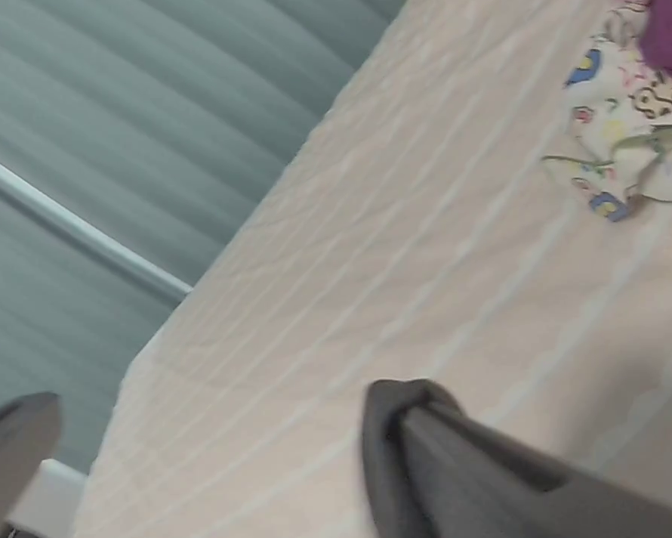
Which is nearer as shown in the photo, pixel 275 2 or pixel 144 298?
pixel 275 2

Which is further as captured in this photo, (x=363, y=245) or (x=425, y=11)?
(x=425, y=11)

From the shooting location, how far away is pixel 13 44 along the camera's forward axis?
35.11 inches

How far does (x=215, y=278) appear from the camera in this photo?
3.412 feet

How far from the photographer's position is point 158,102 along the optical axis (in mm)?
1152

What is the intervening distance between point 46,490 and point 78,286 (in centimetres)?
145.5

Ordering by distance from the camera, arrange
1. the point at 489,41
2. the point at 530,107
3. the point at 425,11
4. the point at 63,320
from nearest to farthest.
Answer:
the point at 530,107
the point at 489,41
the point at 425,11
the point at 63,320

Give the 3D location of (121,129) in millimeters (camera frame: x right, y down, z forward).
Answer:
(-731, -479, 1158)

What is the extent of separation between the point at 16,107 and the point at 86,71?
0.317 meters

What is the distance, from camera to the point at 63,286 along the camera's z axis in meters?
1.382

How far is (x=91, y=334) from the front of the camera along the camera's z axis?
1521 mm

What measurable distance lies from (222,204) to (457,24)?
1.022 meters

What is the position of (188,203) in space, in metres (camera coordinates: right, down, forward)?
(-0.536, -0.234, 1.358)

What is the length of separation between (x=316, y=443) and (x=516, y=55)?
20.54 inches

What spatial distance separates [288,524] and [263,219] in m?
0.731

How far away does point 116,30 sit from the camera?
99.4 cm

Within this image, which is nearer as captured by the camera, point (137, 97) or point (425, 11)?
point (425, 11)

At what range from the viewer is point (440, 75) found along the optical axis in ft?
1.987

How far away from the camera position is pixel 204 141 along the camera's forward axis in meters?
1.263

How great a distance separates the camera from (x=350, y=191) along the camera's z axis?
68.2 cm

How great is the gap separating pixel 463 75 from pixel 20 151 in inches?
57.26

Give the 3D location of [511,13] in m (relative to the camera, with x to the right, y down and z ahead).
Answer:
(0.283, -0.351, 0.507)

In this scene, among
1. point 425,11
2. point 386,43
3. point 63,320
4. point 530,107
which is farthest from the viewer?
point 63,320
